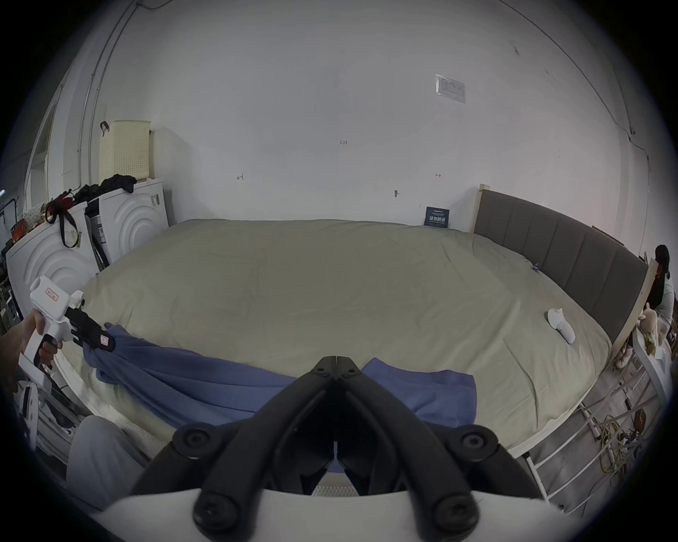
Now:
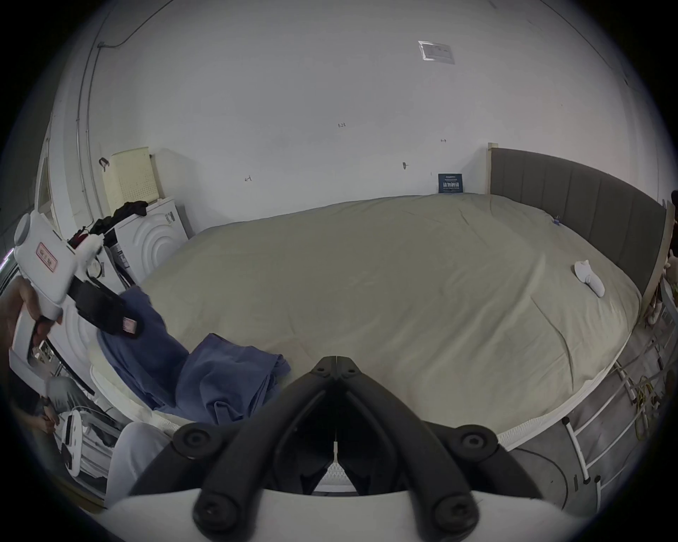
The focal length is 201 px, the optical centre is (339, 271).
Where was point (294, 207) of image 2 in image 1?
[280, 215]
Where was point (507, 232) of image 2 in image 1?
[487, 273]
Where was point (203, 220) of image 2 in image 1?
[187, 210]
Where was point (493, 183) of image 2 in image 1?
[479, 223]
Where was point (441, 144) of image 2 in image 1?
[435, 179]
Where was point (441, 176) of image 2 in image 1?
[429, 209]
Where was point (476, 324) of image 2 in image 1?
[450, 361]
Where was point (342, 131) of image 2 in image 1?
[343, 149]
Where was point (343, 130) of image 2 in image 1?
[344, 148]
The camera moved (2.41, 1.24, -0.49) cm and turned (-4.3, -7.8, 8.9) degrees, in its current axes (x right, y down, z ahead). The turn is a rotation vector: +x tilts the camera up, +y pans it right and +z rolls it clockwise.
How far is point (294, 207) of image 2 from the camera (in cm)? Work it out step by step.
In image 1: (280, 215)
Lens distortion: small
With the camera's turn undone = (280, 215) rotated by (4.3, 7.8, -8.9) degrees = (299, 208)
Parallax in x = 299 - 294 = 5 px, too small to triangulate
Depth by eye ~ 121.8 cm
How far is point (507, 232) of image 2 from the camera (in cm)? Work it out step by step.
In image 1: (487, 273)
Lens distortion: too large to triangulate
Depth by eye ~ 51.7 cm
